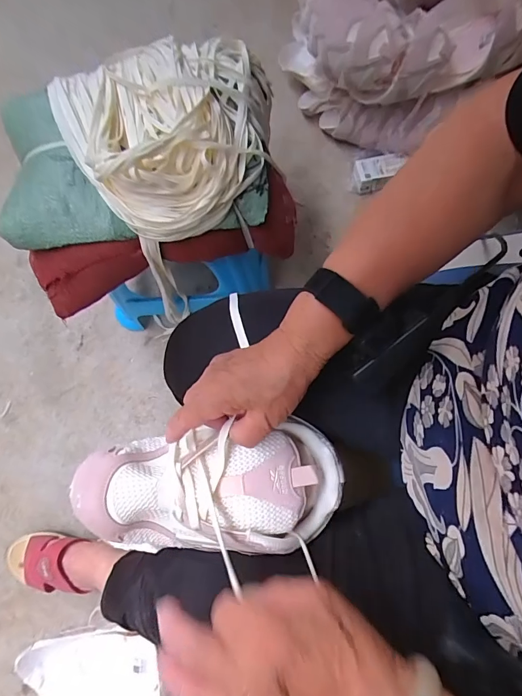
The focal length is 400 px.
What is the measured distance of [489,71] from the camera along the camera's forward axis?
687 mm

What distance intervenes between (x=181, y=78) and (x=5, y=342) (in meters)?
0.618

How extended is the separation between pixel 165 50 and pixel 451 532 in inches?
24.38

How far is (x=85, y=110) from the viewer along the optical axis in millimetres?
495

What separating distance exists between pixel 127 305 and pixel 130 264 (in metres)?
0.195

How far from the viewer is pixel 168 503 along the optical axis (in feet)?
1.066

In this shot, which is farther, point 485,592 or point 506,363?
point 485,592

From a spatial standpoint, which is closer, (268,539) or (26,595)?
(268,539)

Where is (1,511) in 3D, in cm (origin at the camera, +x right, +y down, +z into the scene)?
(-46.3, 29.1, 70.6)

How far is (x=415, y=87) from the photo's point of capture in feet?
2.304

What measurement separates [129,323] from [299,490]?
575 millimetres

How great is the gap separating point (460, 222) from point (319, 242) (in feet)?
1.861

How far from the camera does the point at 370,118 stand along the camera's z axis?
0.820 m

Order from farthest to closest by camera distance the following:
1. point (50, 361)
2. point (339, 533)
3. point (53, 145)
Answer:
point (50, 361) > point (53, 145) > point (339, 533)

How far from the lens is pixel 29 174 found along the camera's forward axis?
0.492 m

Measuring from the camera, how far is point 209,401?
0.290m

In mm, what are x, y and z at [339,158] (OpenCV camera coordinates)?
(177, -430, 900)

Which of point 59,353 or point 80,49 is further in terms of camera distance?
point 80,49

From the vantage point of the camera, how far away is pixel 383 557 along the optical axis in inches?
12.76

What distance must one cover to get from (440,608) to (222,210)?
0.449 meters

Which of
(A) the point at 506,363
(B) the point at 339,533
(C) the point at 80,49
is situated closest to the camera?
(A) the point at 506,363

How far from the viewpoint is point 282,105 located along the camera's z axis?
879 mm

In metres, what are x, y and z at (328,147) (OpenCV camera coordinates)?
(0.154, -0.458, 0.907)
